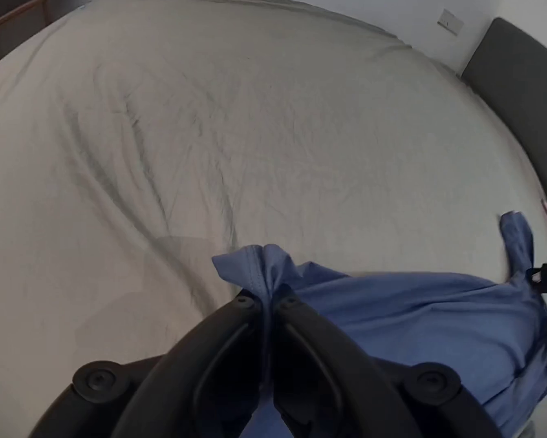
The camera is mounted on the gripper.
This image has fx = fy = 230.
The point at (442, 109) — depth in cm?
44.7 cm
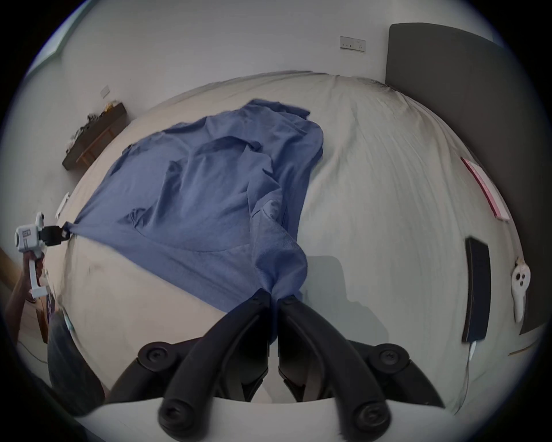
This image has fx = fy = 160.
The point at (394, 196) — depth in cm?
18.7 cm
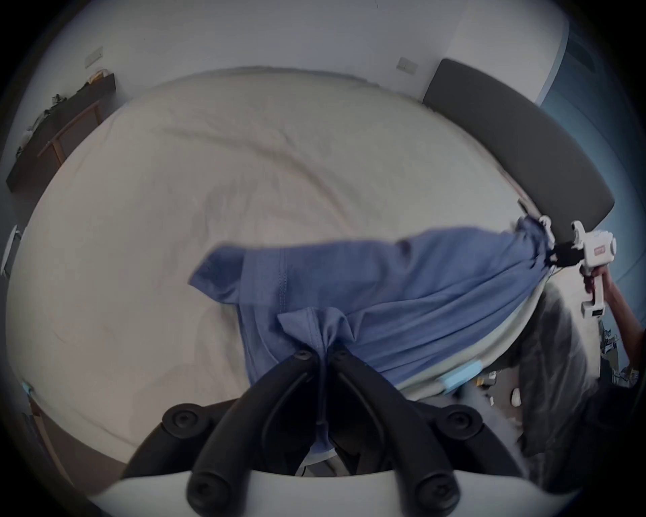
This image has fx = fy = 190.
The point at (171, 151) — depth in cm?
18.3 cm
